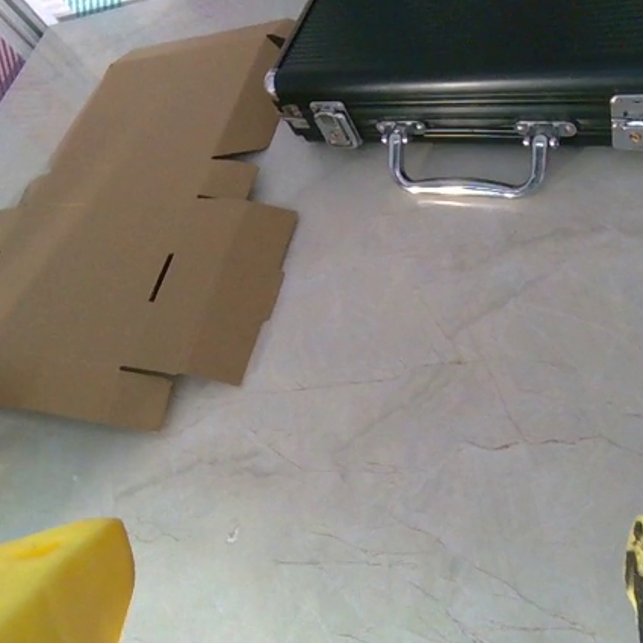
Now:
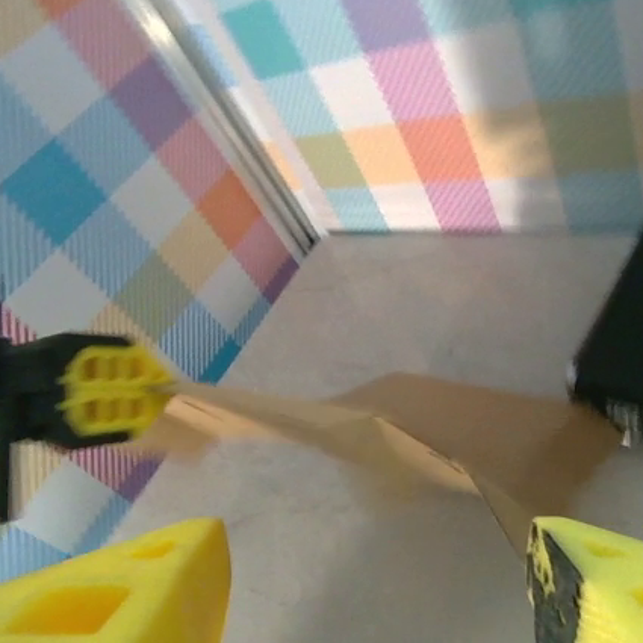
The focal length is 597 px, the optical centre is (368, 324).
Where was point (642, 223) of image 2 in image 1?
out of view
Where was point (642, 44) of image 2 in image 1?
out of view
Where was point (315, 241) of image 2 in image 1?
[43, 32]
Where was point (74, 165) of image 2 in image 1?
out of view
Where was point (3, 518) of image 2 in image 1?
moved
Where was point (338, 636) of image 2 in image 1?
[57, 417]
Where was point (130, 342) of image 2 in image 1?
moved
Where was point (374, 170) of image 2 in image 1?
out of view
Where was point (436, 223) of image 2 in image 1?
out of view
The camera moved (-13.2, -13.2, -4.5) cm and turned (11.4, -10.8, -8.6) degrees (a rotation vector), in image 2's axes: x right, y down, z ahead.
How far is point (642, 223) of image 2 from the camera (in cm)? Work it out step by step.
Match in image 1: out of view, so can't triangulate
Estimated depth ≈ 64.6 cm
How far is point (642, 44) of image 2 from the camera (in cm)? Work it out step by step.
Match in image 1: out of view, so can't triangulate
Estimated depth ≈ 50.7 cm
